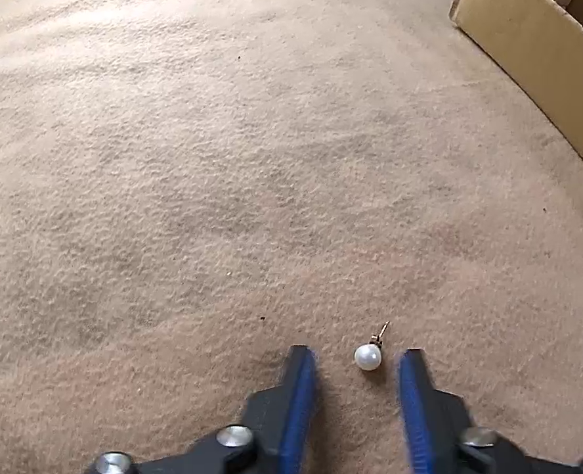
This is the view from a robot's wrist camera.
> Could you tell me how far apart the point at x=415, y=193 and the point at x=202, y=314 really are?
97 mm
> the depth at the point at x=202, y=314?
130 mm
> Give the depth of the point at x=215, y=246 relative to the camera.
143 mm
> what depth is the point at x=153, y=15 at
217 mm
